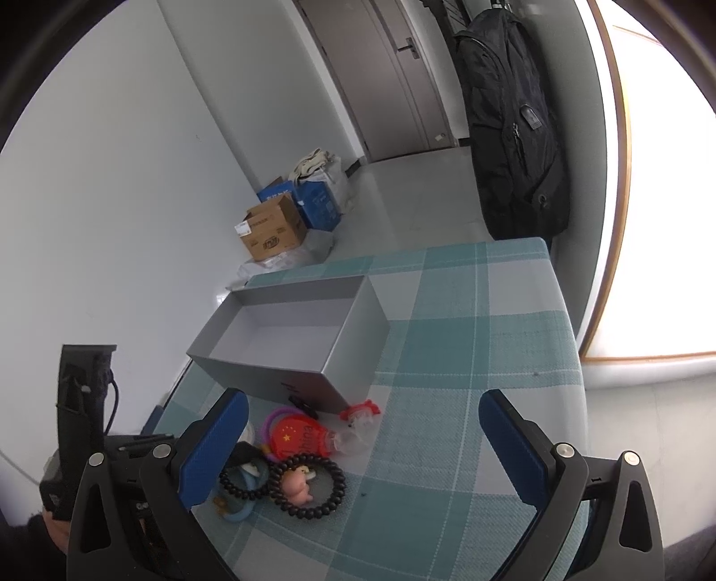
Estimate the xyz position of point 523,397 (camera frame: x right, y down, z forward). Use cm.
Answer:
(10.8, 5.9, 15.9)

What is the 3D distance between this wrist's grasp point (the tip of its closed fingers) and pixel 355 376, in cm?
7.0

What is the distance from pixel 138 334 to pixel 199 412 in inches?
33.68

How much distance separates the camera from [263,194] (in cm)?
130.3

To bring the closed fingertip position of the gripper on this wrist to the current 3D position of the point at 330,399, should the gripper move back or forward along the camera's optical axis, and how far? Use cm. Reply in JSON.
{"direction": "forward", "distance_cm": 5.9}

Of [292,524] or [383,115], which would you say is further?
[383,115]

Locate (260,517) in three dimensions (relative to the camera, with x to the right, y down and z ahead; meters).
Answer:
(-0.080, 0.158, 0.156)

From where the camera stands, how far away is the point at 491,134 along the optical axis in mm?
322

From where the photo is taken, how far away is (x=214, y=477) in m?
0.068

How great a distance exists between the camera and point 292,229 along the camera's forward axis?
45.24 inches

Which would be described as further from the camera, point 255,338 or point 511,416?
point 255,338

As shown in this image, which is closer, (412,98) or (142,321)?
(142,321)

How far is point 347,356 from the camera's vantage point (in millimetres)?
187

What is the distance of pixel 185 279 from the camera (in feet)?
3.205

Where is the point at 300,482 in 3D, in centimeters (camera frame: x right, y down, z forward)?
(-4.2, 11.3, 15.3)

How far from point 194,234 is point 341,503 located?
3.958ft

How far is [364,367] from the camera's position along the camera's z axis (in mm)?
209

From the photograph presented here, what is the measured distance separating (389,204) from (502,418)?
1568 mm

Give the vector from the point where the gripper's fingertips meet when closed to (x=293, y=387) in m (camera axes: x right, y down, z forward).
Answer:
(-0.053, 0.020, 0.063)

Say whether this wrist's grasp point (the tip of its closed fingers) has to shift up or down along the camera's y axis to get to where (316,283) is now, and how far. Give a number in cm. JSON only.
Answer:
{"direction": "up", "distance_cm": 6.1}

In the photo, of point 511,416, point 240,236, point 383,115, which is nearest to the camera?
point 511,416

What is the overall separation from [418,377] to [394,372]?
0.071 ft

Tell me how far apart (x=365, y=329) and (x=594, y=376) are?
1.805 ft

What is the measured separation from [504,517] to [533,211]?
40.6 centimetres

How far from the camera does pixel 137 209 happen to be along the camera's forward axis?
29.26 inches

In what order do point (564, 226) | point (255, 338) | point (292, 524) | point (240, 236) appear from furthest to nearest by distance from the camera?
1. point (240, 236)
2. point (564, 226)
3. point (255, 338)
4. point (292, 524)

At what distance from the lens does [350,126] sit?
2.126 metres
